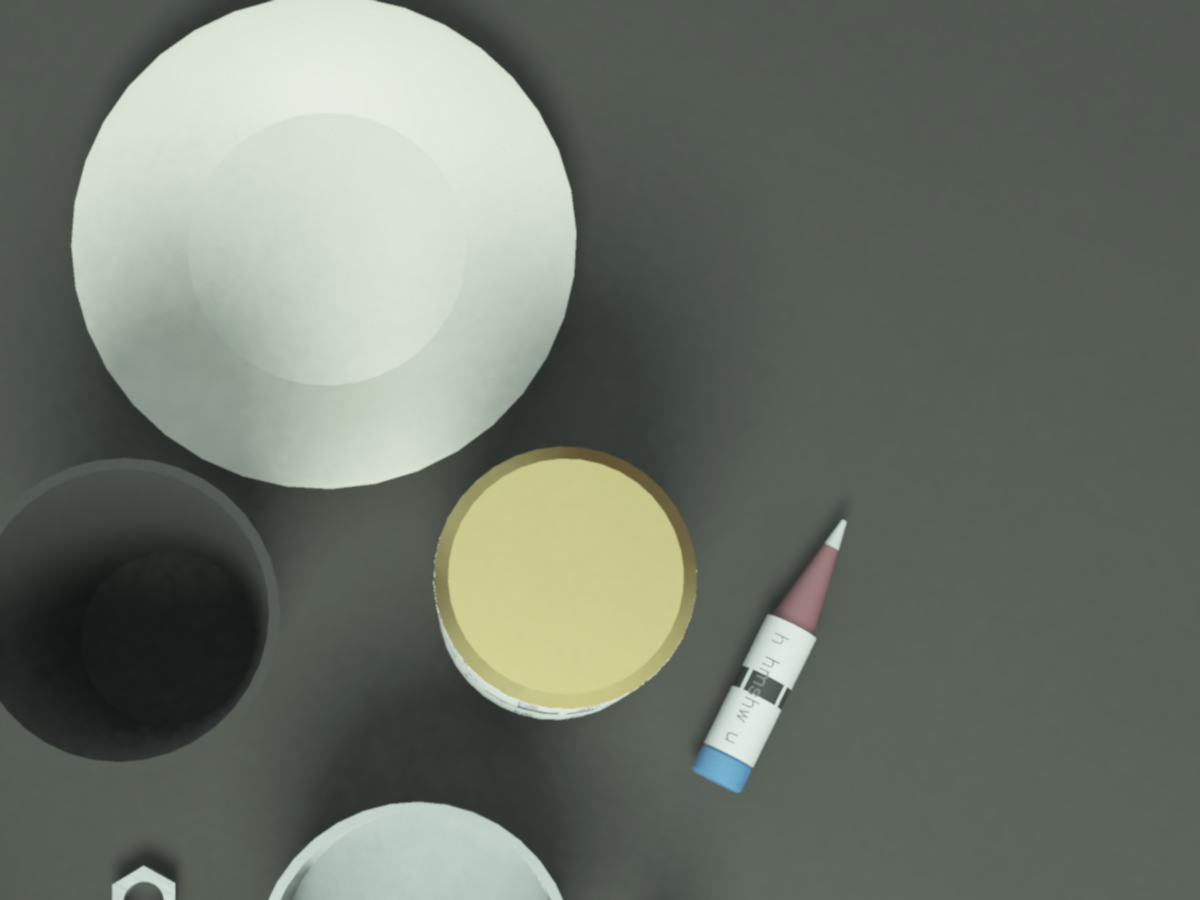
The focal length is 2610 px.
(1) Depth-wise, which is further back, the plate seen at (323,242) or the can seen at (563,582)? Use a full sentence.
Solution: Between the plate seen at (323,242) and the can seen at (563,582), the object deeper in the scene is the plate.
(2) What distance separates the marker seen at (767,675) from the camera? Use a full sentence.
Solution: The distance from the camera to the marker seen at (767,675) is 82 cm.
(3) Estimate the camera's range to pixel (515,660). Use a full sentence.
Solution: Pixel (515,660) has a depth from the camera of 73 cm.
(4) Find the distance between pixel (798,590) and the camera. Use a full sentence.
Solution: The camera is separated from pixel (798,590) by 83 cm.
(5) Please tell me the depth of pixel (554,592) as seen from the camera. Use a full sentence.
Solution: The photo places pixel (554,592) at a depth of 73 cm.
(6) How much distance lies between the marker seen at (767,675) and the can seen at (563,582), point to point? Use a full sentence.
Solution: The 3D distance between the marker seen at (767,675) and the can seen at (563,582) comes to 12 cm.
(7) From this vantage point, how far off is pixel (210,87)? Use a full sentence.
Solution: Pixel (210,87) lies at roughly 84 cm from the camera.
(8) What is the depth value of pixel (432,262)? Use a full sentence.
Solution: Seen from the camera, pixel (432,262) lies at a depth of 85 cm.
